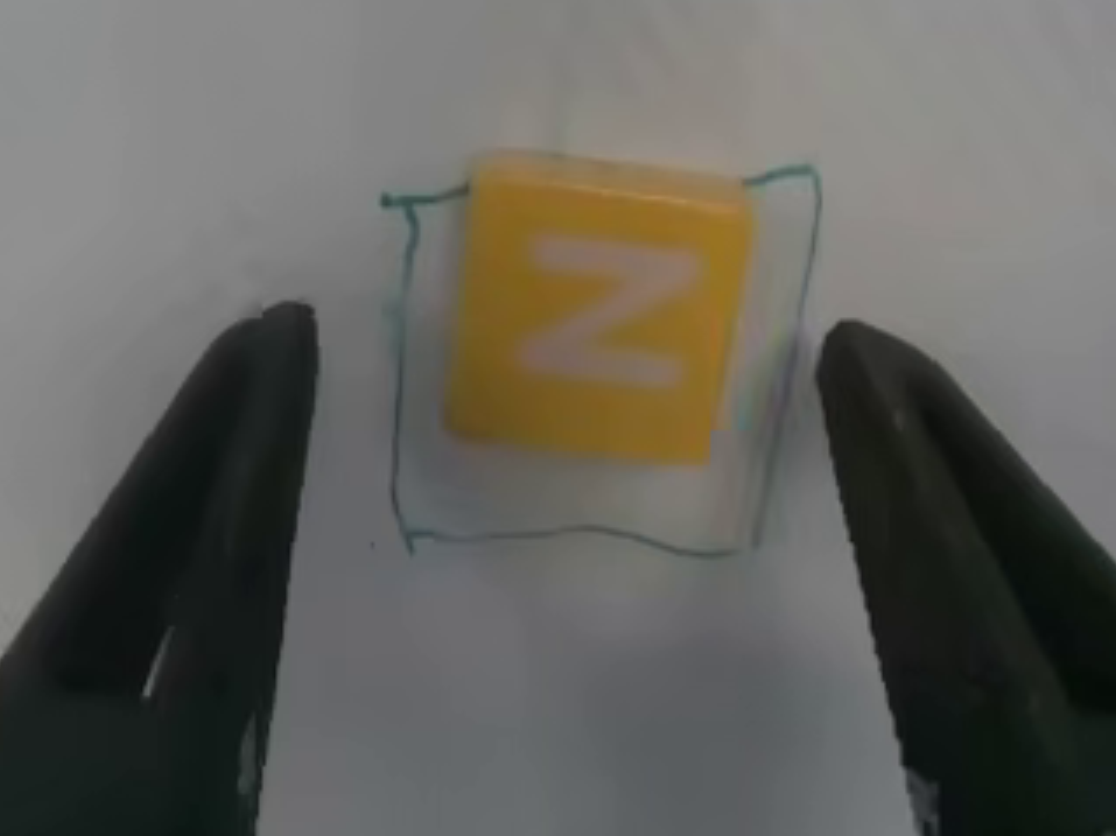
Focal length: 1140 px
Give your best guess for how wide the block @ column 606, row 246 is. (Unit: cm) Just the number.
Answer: 3.1
